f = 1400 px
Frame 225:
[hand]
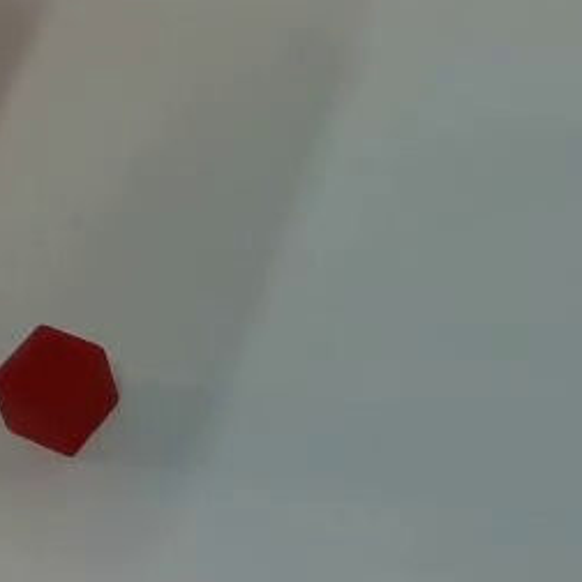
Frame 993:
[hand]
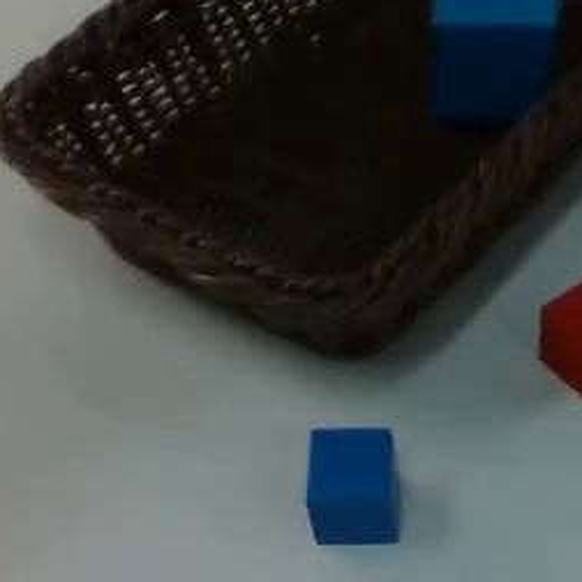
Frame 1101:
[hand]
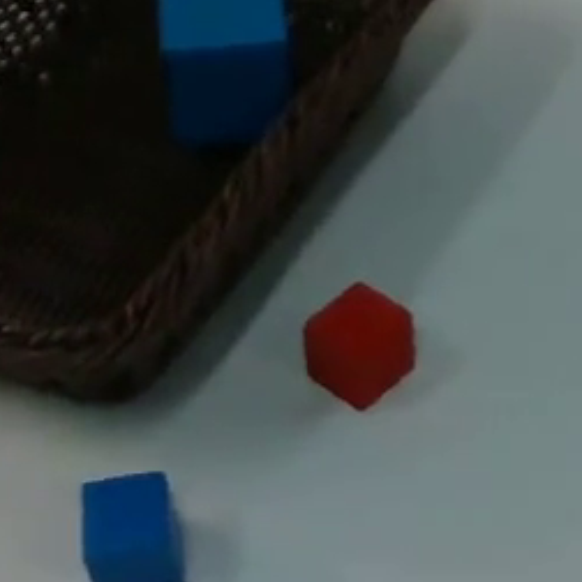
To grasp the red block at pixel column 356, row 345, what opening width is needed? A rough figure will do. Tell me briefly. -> About 4 cm, judging by the image.
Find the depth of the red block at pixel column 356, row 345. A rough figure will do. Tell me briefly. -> Looks like 50 cm.
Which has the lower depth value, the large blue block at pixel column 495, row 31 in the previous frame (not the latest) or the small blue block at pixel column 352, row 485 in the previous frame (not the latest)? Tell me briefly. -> Should be the small blue block.
